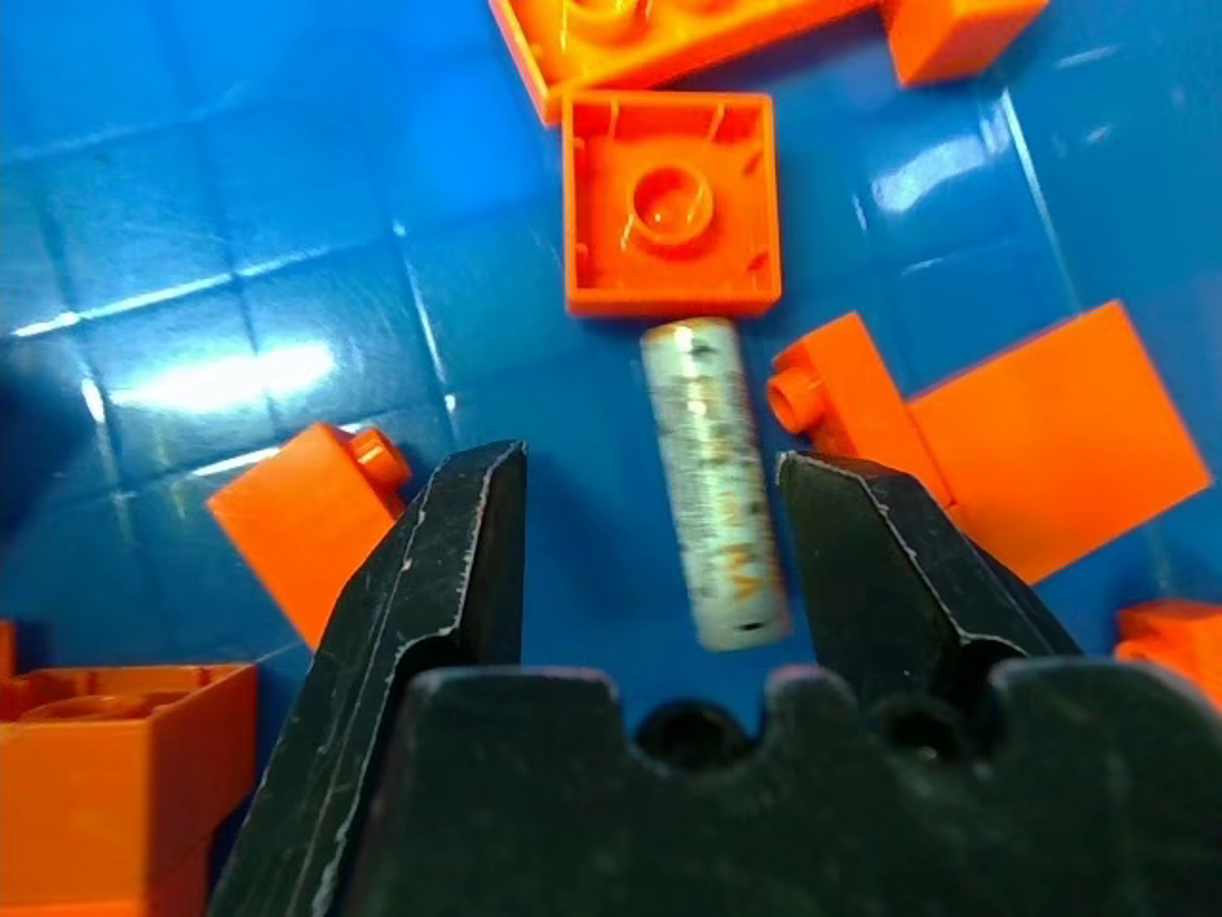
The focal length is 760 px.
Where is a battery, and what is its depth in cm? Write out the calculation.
Position in the image: (694, 362)
Opposite edges: (685, 322), (747, 647)
Size in the image = √((747 − 685)² + (647 − 322)²) = 331 px
True size ≈ 4.6 cm
Distance = focal length × true size / size in the image = 760 × 4.6 / 331 = 10.6 cm
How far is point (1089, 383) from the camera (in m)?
0.11
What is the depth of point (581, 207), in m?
0.11
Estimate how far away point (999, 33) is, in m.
0.12
